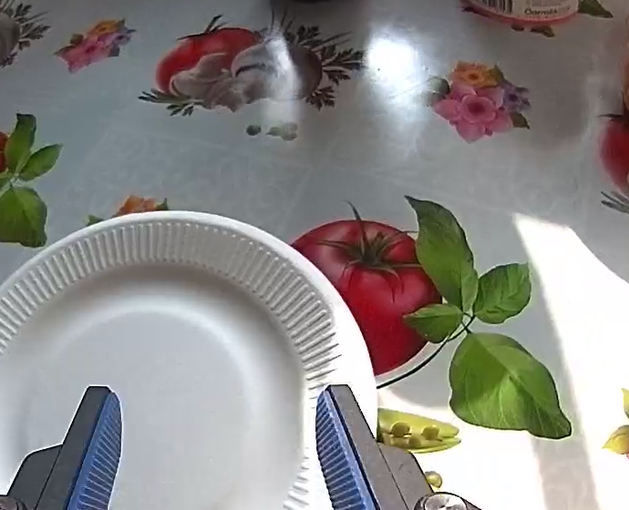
**What's the depth to point column 293, row 464?
A. 284 millimeters B. 187 millimeters**
B.

**Distance between point column 596, row 49 and point column 293, row 464 please
A. 390 millimeters B. 186 millimeters C. 269 millimeters**
C.

**Out of point column 427, row 139 and point column 110, row 413, which is closer in?
A. point column 427, row 139 B. point column 110, row 413**
B.

**Compute the depth of point column 441, row 155 in camera coordinates.
A. 249 millimeters B. 166 millimeters**
A.

**What is the distance between the camera and point column 469, row 135?
A. 453 millimeters B. 142 millimeters C. 79 millimeters D. 253 millimeters**
D.

**Distance of point column 477, row 25 from the lens?
A. 575 millimeters B. 152 millimeters C. 1119 millimeters D. 296 millimeters**
D.

**In this picture, how far from the camera is point column 596, row 49?
A. 931 millimeters B. 277 millimeters C. 415 millimeters D. 622 millimeters**
B.

